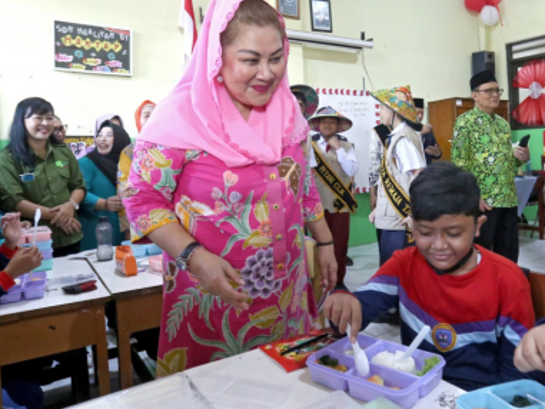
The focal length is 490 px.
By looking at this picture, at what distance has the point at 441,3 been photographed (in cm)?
656

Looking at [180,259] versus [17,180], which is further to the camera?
[17,180]

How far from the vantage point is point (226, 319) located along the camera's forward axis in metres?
1.31

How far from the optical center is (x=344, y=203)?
3.82 metres

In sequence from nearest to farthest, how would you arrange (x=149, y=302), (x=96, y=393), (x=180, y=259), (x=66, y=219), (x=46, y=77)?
(x=180, y=259) < (x=149, y=302) < (x=96, y=393) < (x=66, y=219) < (x=46, y=77)

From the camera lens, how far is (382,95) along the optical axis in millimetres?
3133

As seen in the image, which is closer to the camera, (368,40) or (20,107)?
(20,107)

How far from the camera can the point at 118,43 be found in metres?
4.56

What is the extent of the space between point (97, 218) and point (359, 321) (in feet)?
9.03

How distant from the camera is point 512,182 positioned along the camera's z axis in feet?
10.6

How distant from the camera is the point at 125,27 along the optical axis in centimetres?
461

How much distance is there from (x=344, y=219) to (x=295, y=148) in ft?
8.55

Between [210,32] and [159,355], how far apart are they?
0.87 m

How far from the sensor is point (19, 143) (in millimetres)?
3124

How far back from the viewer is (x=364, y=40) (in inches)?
225

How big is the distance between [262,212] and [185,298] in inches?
11.9

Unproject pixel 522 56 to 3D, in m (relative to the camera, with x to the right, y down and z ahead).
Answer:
(3.66, -2.18, 6.71)

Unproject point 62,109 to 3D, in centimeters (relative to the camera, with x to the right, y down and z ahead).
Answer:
(-171, -79, 436)

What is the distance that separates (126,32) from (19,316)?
339 cm

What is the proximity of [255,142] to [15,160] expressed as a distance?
7.69ft

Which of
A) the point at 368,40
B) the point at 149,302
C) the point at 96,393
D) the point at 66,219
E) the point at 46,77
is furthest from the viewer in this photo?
the point at 368,40

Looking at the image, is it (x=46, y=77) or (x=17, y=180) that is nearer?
(x=17, y=180)

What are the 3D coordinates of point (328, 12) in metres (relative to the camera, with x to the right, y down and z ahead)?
(0.66, -2.21, 5.60)
